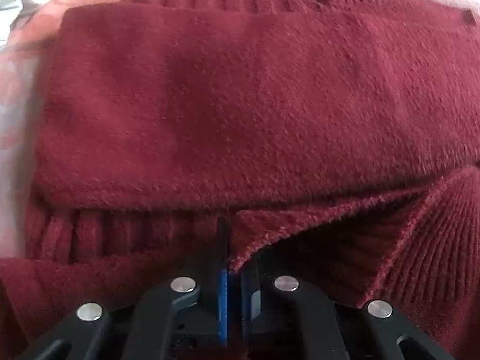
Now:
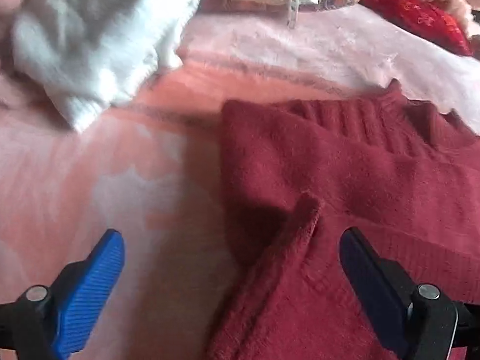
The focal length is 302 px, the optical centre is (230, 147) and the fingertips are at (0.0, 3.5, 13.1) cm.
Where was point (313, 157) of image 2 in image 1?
[136, 37]
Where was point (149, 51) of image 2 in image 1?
out of view
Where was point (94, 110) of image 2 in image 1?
out of view
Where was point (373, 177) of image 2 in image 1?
[207, 40]
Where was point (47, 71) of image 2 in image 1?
out of view
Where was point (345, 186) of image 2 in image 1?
[169, 56]
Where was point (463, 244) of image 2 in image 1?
[357, 106]
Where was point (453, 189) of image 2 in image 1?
[338, 38]
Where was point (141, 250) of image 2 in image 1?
out of view
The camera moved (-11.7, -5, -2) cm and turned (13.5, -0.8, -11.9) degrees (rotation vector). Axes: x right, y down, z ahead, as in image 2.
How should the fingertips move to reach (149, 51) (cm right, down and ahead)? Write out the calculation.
In image 1: out of view, so can't triangulate
Estimated depth ≈ 25.5 cm
Right of the camera ≈ -7.3 cm
Down from the camera ≈ -8.6 cm
Offset = (right, down, depth) - fingertips = (-7.3, -8.6, 25.5) - (0.0, 3.5, 13.1) = (-7.3, -12.1, 12.4) cm
Is that point where the fingertips would close? no
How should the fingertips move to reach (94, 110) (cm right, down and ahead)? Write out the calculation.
In image 1: out of view, so can't triangulate
Estimated depth ≈ 25.6 cm
Right of the camera ≈ -12.5 cm
Down from the camera ≈ -3.4 cm
Offset = (right, down, depth) - fingertips = (-12.5, -3.4, 25.6) - (0.0, 3.5, 13.1) = (-12.5, -6.9, 12.5) cm
Is that point where the fingertips would close? no
